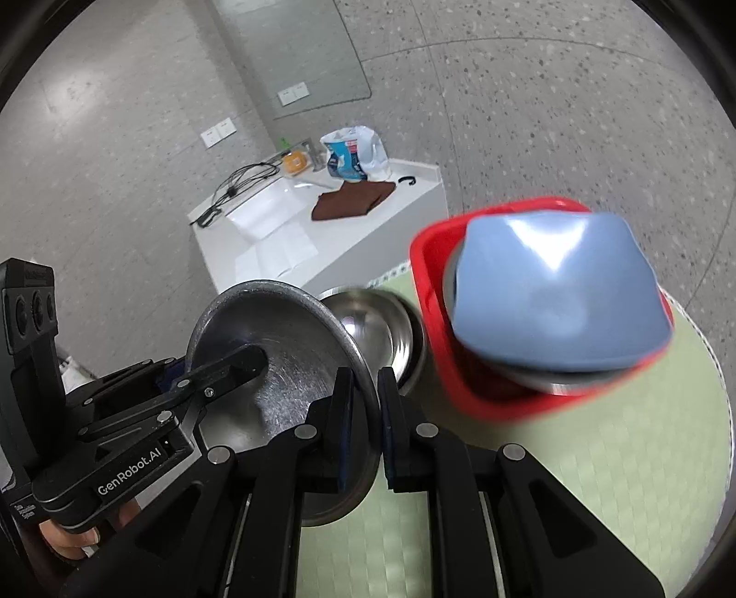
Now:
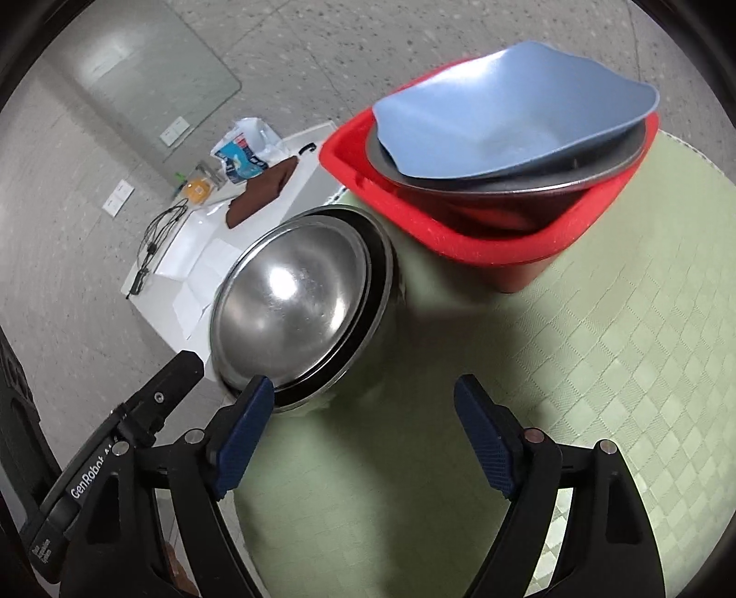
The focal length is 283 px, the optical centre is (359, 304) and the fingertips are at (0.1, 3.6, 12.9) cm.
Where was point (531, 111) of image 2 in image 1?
[581, 285]
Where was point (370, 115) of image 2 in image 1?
[464, 227]
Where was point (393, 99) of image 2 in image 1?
[488, 221]
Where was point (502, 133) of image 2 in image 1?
[552, 292]
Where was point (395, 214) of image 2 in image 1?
[436, 346]
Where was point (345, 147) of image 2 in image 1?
[433, 247]
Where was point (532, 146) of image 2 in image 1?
[564, 317]
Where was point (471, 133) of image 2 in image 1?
[528, 283]
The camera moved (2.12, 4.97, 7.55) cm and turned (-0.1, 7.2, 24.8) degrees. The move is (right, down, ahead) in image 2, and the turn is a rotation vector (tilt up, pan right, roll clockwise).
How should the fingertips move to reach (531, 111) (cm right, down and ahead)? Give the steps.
In image 1: (581, 285)
Lens distortion: too large to triangulate
Depth ≈ 14.8 cm
Right of the camera ≈ 13.1 cm
Down from the camera ≈ -14.7 cm
Offset = (right, down, depth) - fingertips = (13.1, -14.7, 14.8) - (0.1, 3.6, 12.9) = (13.0, -18.3, 1.9) cm
Between the fingers? no
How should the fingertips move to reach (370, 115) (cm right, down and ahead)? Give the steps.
In image 1: (464, 227)
Lens distortion: too large to triangulate
Depth ≈ 20.5 cm
Right of the camera ≈ 1.0 cm
Down from the camera ≈ -16.3 cm
Offset = (right, down, depth) - fingertips = (1.0, -16.3, 20.5) - (0.1, 3.6, 12.9) = (0.9, -19.9, 7.6) cm
Between the fingers? no
